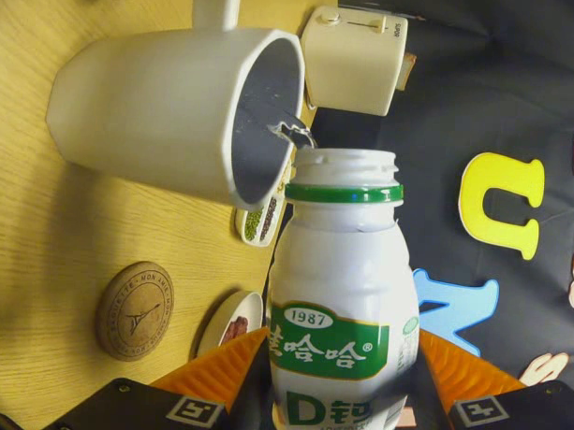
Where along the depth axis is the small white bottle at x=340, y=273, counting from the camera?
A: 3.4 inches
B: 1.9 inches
A
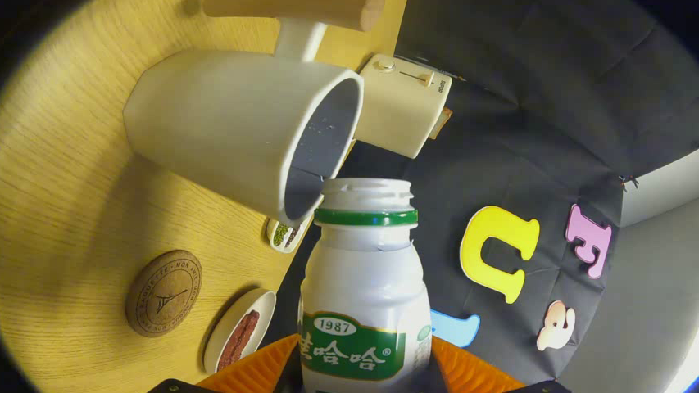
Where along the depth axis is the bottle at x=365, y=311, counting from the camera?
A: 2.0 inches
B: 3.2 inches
B
